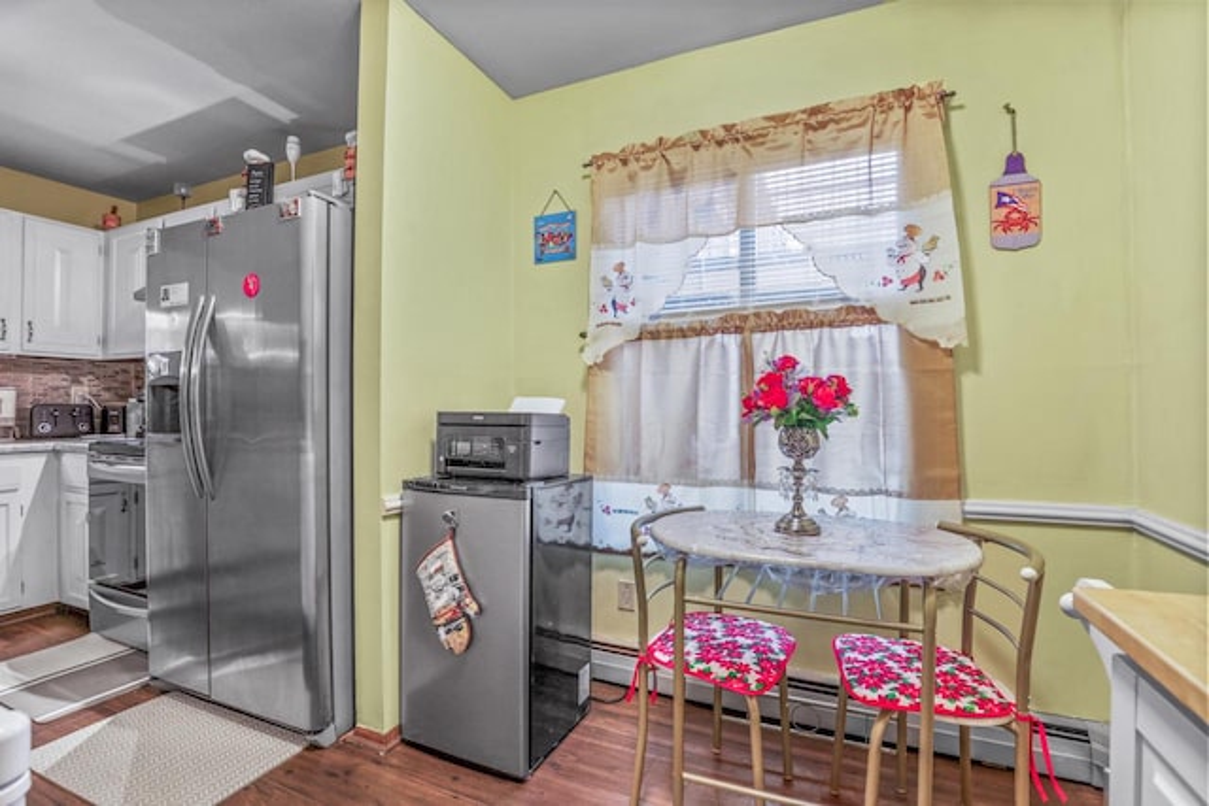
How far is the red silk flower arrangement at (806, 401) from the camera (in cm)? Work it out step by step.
Opposite edges: (745, 393), (857, 414)
Real size ≈ 33.6 cm
Size in the image = √((857 − 745)² + (414 − 393)²) = 114 px
Focal length ≈ 560 px
Distance from the camera = focal length × real size ÷ size in the image = 560 × 33.6 ÷ 114 = 165.1 cm
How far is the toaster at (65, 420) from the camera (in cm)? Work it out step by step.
Opposite edges: (29, 420), (93, 420)
Real size ≈ 39.1 cm
Size in the image = 93 − 29 = 64 px
Distance from the camera = focal length × real size ÷ size in the image = 560 × 39.1 ÷ 64 = 342.1 cm
